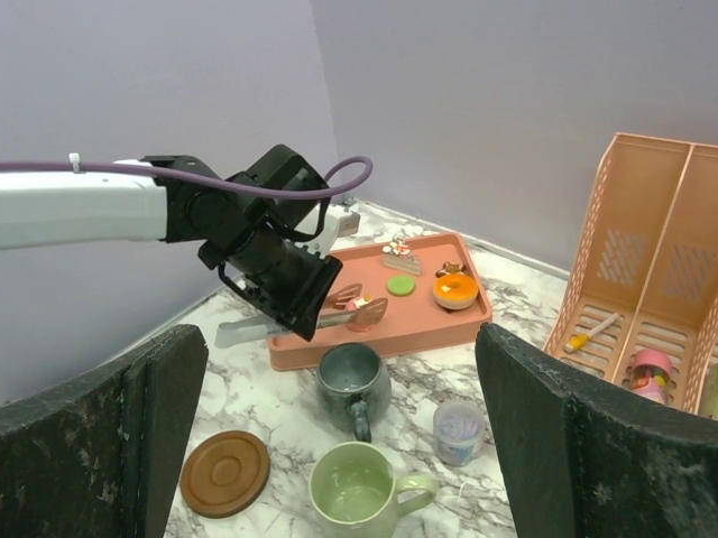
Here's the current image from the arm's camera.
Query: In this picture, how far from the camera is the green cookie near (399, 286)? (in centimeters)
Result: Looks like 79.5 centimeters.
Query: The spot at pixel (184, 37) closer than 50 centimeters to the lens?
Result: No.
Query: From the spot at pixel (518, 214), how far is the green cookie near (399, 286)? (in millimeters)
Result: approx 237 millimeters
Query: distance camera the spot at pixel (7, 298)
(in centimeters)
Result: Maybe 67.0 centimeters.
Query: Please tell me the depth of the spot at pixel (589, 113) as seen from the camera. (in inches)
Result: Looks like 25.8 inches.
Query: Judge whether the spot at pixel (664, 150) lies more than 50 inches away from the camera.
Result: No.
